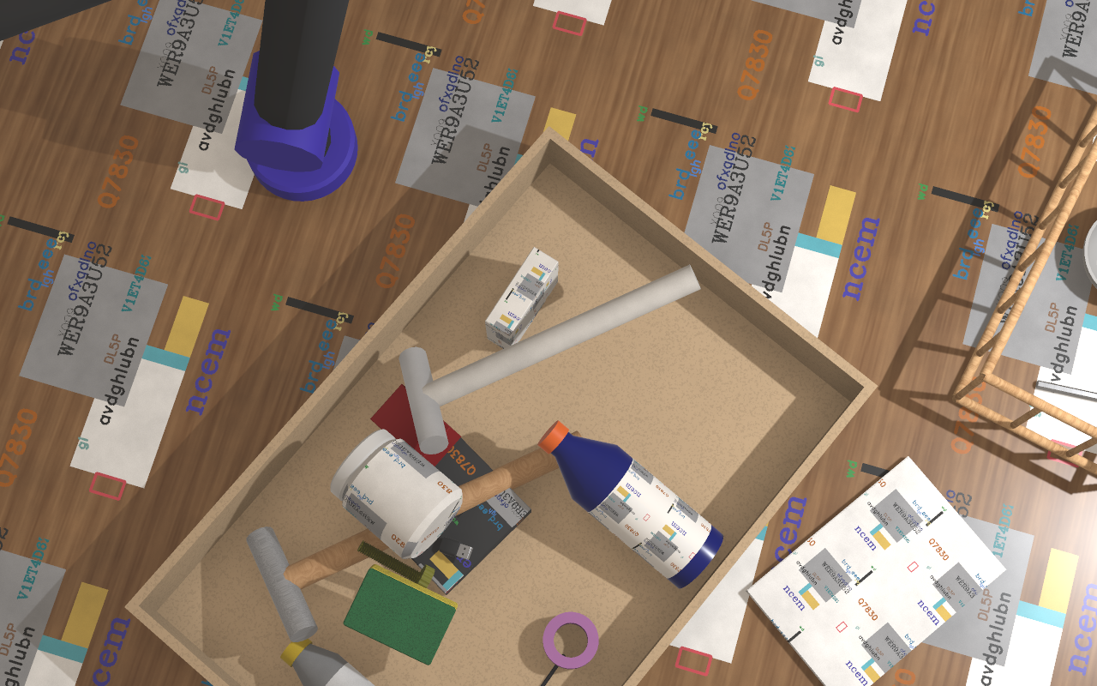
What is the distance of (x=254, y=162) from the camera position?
159.7 cm

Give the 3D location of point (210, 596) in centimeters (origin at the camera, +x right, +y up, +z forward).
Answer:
(-32.1, -24.0, 158.2)

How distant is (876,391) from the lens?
1631 mm

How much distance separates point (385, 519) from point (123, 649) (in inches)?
11.90

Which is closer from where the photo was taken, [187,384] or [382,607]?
[382,607]

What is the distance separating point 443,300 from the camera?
164.7cm

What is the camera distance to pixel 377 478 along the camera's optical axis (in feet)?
4.867

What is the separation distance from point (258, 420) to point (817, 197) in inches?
23.53

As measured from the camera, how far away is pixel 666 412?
1623 mm

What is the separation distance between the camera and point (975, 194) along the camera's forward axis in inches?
66.01

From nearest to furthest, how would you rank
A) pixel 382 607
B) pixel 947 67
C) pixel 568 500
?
pixel 382 607 → pixel 568 500 → pixel 947 67

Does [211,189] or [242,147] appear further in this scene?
[211,189]

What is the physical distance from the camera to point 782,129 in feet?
5.550

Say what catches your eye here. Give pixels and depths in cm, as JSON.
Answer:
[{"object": "bottle", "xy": [634, 505], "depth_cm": 151.9}, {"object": "jar", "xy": [396, 493], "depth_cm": 147.9}]

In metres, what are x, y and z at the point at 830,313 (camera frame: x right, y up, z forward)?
(0.279, 0.029, 1.649)

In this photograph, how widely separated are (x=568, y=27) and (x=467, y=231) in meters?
0.271

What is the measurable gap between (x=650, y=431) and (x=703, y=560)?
0.499 feet

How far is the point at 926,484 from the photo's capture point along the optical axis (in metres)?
1.600
